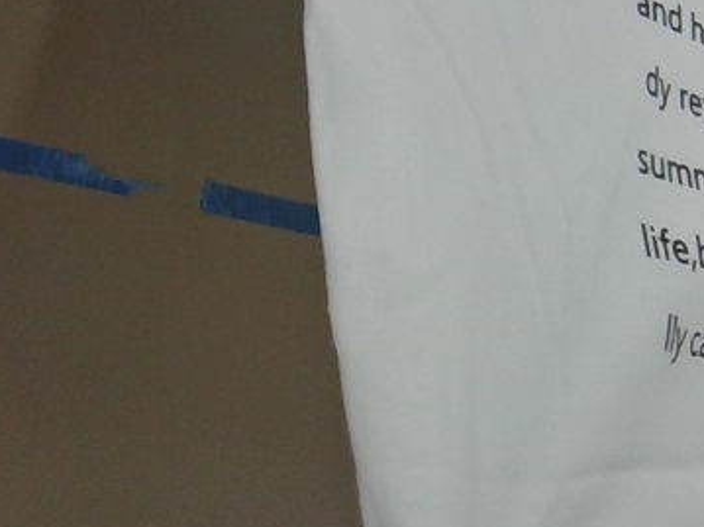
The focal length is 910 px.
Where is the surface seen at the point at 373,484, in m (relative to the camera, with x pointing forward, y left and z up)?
(0.173, -0.004, -0.041)

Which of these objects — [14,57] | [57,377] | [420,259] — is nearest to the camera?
[420,259]

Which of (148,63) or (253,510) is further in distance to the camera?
(253,510)

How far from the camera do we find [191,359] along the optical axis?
0.298m

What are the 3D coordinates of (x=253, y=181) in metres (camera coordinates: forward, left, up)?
(0.289, 0.031, 0.026)

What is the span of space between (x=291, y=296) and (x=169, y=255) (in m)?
0.041

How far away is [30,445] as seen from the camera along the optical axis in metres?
0.286

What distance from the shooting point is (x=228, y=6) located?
276 mm

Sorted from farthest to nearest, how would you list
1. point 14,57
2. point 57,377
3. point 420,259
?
point 57,377, point 14,57, point 420,259

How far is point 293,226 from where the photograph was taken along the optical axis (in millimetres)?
294

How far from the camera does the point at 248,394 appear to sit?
30.4 centimetres

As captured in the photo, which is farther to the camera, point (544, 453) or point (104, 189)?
point (104, 189)

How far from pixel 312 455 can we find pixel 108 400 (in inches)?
2.72

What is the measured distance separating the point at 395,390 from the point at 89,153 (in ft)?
0.477

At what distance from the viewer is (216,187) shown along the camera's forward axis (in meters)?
0.287

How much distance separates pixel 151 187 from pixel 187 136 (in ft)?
0.063

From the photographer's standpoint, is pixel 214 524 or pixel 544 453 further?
pixel 214 524

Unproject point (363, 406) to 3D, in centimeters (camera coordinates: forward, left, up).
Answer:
(17.6, -0.2, -2.7)

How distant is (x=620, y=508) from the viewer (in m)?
0.210

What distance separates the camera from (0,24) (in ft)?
0.867

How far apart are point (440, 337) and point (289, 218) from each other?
4.68 inches

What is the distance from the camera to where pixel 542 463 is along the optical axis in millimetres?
196

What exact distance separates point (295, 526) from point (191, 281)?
0.292 feet
